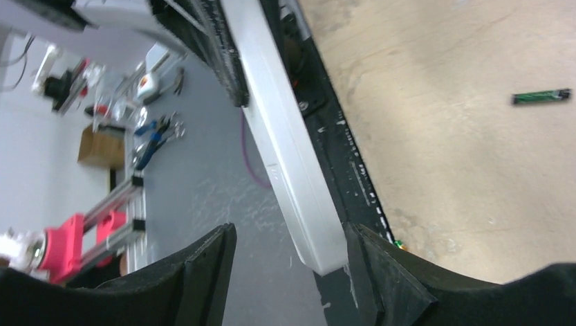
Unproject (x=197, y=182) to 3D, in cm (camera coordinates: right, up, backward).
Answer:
(-17.4, -3.7, -58.0)

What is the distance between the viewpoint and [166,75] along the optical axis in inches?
29.31

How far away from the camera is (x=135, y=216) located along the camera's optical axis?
695mm

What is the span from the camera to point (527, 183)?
0.27 meters

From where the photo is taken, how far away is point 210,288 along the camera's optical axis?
9.2cm

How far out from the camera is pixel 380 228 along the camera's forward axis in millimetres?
348

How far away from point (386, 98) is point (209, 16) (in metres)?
0.29

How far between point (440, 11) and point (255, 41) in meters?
0.32

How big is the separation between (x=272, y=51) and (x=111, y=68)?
986 mm

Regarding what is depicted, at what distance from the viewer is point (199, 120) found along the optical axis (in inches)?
24.44

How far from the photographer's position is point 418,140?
1.130ft

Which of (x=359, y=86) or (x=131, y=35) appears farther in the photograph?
(x=131, y=35)

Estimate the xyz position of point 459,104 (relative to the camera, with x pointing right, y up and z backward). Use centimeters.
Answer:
(18.9, 6.4, -32.4)

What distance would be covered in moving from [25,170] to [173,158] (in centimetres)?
224.9

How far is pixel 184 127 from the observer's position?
0.65 metres

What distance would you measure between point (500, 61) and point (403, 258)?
1.054 ft

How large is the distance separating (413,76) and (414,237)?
19.2 centimetres

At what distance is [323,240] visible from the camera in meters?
0.15

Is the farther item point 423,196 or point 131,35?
point 131,35

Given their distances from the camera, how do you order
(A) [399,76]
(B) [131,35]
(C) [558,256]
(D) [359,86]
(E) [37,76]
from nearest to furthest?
(C) [558,256] → (A) [399,76] → (D) [359,86] → (B) [131,35] → (E) [37,76]

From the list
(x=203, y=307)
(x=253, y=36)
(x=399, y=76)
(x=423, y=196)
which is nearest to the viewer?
(x=203, y=307)

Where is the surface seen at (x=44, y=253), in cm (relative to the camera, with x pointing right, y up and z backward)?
(-60.5, -22.5, -74.8)

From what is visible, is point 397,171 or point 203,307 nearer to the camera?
point 203,307
